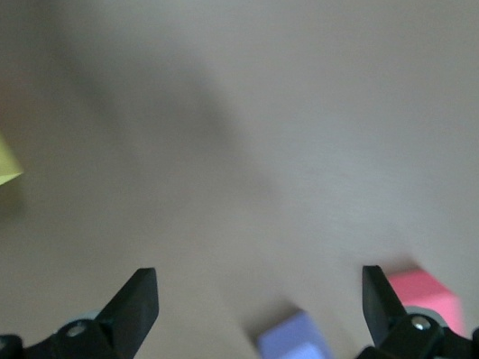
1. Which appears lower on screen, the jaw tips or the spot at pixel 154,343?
the spot at pixel 154,343
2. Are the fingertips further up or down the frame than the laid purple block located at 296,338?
up
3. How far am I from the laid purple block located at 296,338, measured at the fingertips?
approximately 22.4 cm
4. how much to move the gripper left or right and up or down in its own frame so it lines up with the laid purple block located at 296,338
right: 2.5 cm, then down: 15.3 cm
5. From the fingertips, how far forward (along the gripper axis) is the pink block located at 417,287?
approximately 18.0 cm
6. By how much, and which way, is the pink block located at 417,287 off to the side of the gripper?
right: 15.0 cm
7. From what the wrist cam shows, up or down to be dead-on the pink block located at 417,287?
down
